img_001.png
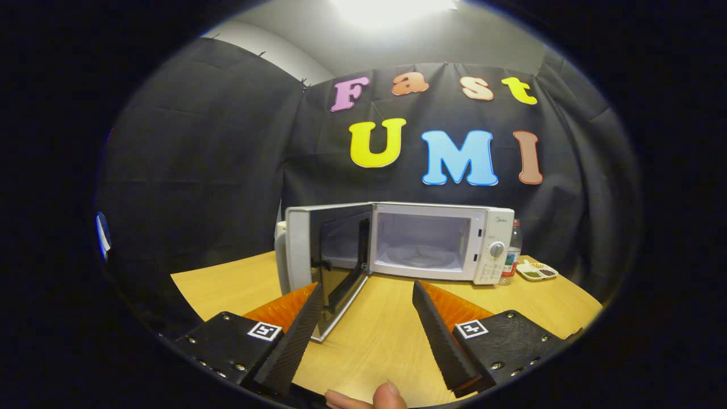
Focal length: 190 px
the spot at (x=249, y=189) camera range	83.9 cm
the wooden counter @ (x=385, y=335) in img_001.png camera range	25.5 cm
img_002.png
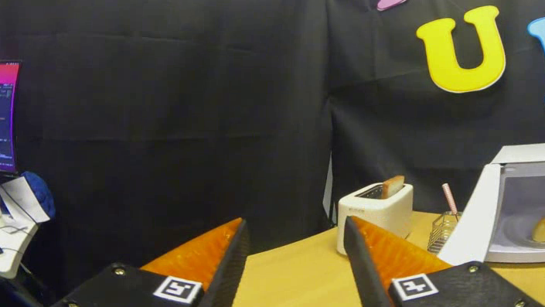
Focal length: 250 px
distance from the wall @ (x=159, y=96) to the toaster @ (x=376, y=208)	68.0 cm
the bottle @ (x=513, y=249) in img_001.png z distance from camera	38.0 cm
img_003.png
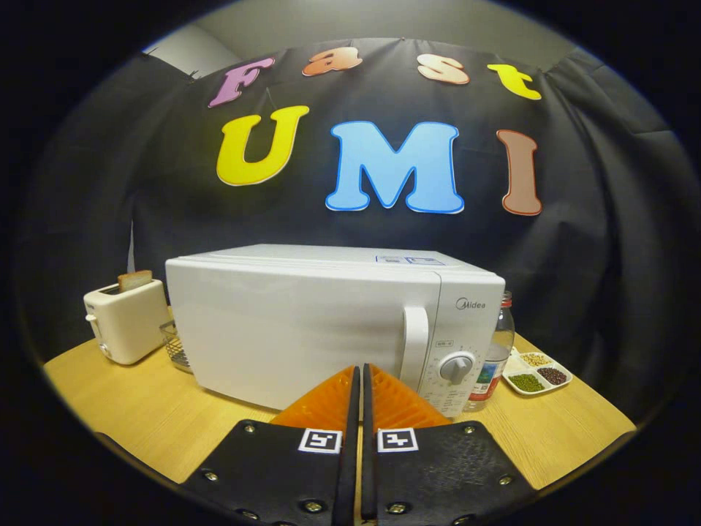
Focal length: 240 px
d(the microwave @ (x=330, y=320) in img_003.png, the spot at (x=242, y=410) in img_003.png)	23.7 cm
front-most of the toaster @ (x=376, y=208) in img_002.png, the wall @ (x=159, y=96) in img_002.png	the toaster
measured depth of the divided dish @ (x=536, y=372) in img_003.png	30.7 cm
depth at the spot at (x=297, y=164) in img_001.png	101.3 cm
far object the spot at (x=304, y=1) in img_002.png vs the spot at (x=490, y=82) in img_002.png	the spot at (x=304, y=1) in img_002.png
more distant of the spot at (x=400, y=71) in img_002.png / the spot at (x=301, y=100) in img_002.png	the spot at (x=301, y=100) in img_002.png
